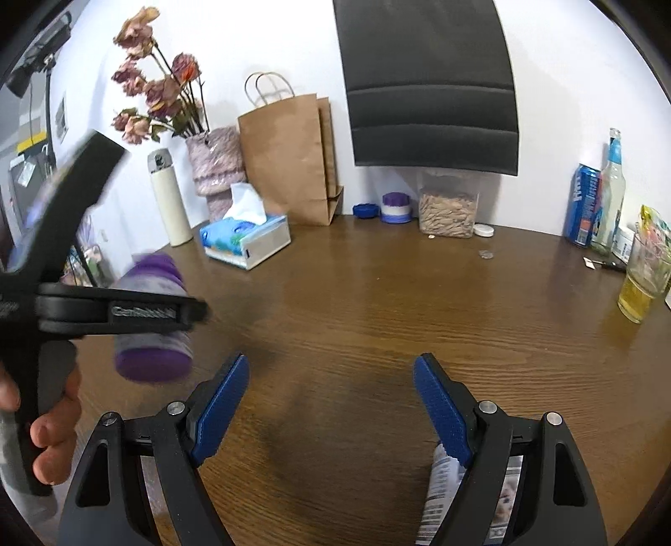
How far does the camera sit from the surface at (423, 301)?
Roughly 0.272m from the viewpoint.
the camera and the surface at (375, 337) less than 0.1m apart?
No.
